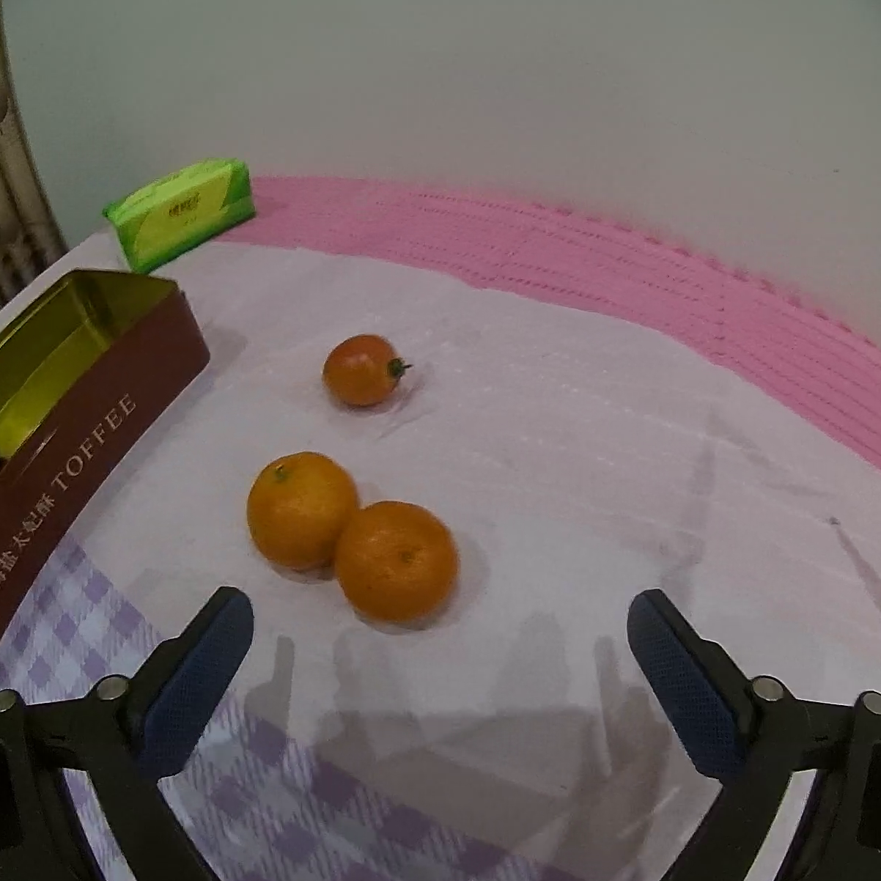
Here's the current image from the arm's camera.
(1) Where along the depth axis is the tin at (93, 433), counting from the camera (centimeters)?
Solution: 17.2 cm
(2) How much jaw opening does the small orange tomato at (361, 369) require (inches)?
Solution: 1.4 in
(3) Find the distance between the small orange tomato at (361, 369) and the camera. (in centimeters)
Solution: 18.8 cm
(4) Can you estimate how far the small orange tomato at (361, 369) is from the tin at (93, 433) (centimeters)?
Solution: 13.7 cm
